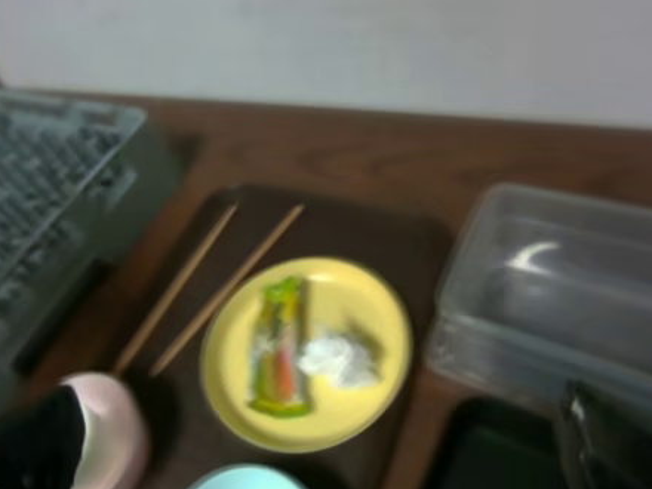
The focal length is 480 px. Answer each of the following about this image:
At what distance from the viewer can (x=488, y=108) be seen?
571 mm

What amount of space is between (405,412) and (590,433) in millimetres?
325

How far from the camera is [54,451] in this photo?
8.4cm

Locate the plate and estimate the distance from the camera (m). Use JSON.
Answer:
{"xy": [233, 354], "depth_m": 0.452}

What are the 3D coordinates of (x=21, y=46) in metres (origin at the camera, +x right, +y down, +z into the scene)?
(-0.530, -0.344, 0.813)

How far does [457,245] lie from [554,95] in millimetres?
207

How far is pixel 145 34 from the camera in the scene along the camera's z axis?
0.683 metres

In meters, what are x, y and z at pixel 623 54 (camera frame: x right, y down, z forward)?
(0.284, -0.182, 0.467)

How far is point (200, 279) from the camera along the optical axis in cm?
52.2

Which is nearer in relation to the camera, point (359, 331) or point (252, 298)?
point (359, 331)

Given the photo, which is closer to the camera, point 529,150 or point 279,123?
point 529,150

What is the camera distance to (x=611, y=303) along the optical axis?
408 millimetres

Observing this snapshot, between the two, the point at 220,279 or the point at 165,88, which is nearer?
the point at 220,279

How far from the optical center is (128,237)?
1.879 ft

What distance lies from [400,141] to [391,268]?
7.47 inches

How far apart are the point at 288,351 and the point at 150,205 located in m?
0.286

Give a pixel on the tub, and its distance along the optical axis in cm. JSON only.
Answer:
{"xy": [612, 310], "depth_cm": 40.5}

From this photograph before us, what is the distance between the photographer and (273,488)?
14.27 inches

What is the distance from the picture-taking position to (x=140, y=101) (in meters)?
0.784
